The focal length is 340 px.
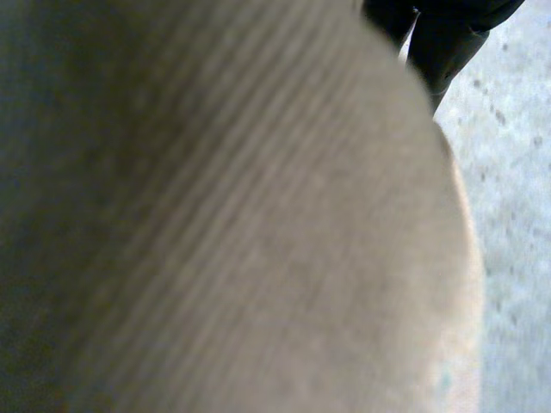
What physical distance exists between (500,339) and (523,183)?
0.256m

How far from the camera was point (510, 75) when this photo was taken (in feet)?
2.108

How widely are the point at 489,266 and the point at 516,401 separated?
168 mm

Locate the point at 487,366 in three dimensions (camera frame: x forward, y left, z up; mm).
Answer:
(426, -273, -207)

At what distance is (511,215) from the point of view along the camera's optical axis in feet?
1.697

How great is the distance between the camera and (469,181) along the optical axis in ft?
1.776

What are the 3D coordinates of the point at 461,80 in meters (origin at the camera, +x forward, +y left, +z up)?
(0.634, -0.355, 0.233)

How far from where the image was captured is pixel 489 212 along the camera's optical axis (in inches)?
20.42

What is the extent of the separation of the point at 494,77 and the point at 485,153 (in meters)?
0.183

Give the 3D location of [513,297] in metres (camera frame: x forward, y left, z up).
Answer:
(0.464, -0.333, -0.129)

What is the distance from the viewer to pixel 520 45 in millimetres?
678

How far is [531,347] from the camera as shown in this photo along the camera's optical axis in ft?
1.434

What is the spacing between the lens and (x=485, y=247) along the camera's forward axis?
0.494 m

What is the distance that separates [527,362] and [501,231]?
17.9cm

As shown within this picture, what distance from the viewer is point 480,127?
1.928ft

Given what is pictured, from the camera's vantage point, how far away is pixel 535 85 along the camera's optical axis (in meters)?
0.633

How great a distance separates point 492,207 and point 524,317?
163 millimetres
